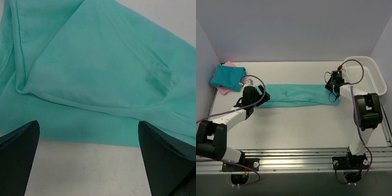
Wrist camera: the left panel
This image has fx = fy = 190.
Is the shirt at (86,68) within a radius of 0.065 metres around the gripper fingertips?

No

